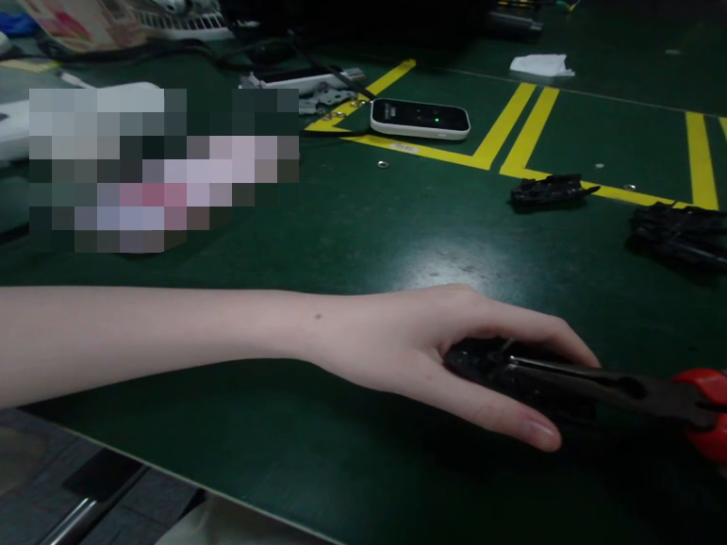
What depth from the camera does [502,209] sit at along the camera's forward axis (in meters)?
0.239

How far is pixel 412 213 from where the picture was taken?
0.241 m

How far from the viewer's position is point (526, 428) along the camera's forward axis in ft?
0.303

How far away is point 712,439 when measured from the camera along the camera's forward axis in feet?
0.259

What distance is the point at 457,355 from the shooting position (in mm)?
115

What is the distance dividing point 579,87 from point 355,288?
511 mm

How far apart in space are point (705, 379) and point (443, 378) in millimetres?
97

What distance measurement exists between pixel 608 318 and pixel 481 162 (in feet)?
0.710

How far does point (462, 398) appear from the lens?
103mm

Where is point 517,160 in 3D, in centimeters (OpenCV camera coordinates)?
(15.3, -14.5, 28.3)

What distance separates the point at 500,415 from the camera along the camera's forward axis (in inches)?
3.80

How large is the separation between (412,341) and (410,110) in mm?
321

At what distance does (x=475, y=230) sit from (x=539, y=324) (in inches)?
5.29

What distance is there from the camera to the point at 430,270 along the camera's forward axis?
0.662 ft

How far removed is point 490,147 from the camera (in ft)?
0.982

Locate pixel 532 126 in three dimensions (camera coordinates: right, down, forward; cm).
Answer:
(19.2, -21.8, 32.4)

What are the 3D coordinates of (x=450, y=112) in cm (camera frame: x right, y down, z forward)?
(9.3, -21.8, 31.4)
